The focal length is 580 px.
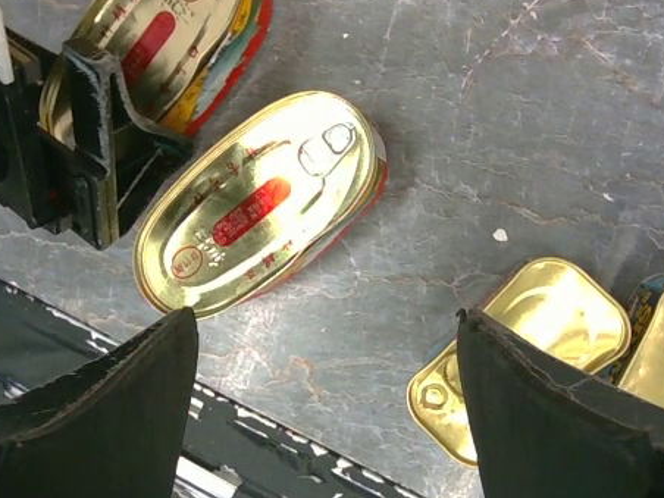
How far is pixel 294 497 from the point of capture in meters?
0.333

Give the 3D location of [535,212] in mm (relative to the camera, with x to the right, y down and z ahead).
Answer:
(105, -19, 295)

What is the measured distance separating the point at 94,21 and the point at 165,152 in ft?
0.237

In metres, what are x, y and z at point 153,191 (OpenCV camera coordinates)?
(-0.095, -0.030, 0.306)

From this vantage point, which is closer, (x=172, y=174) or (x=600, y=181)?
(x=600, y=181)

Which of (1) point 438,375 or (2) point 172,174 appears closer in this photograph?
(1) point 438,375

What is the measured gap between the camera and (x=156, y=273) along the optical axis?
0.305 metres

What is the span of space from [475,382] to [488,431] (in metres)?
0.014

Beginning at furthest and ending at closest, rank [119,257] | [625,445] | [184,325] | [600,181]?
[119,257] → [600,181] → [184,325] → [625,445]

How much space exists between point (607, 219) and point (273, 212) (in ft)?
0.549

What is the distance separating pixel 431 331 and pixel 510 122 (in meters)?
0.117

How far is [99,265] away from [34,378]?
0.090m

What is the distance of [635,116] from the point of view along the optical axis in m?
0.282

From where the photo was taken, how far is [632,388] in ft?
0.798

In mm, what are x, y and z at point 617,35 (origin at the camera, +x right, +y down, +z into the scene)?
(140, -104, 282)

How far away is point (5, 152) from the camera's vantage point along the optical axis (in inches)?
9.29

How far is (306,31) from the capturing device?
0.320m

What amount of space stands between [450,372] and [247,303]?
130 millimetres

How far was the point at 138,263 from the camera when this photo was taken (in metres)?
0.305

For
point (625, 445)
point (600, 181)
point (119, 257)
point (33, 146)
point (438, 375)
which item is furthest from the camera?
point (119, 257)

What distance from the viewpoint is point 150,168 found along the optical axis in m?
0.295

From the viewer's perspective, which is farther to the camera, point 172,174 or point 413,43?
point 172,174

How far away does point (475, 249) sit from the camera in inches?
11.94
